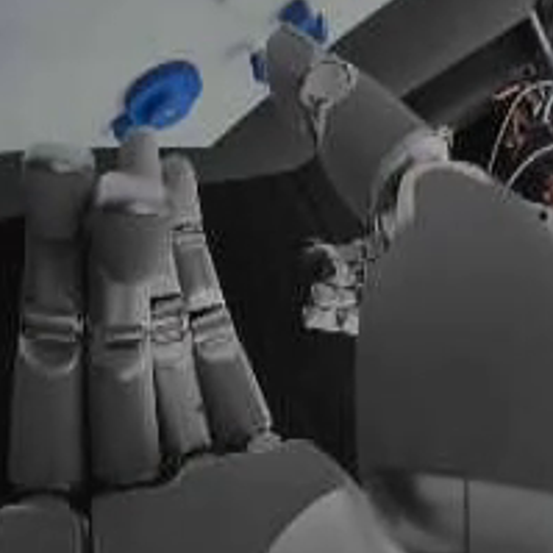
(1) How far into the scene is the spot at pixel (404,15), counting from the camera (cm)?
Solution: 35 centimetres
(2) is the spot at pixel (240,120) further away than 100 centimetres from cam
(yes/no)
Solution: no
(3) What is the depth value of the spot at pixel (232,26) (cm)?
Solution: 24 centimetres
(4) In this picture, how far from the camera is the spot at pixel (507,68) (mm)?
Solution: 1088 millimetres
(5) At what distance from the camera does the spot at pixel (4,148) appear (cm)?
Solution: 22 centimetres
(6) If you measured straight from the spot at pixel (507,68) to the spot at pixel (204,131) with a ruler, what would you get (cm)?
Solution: 123 centimetres
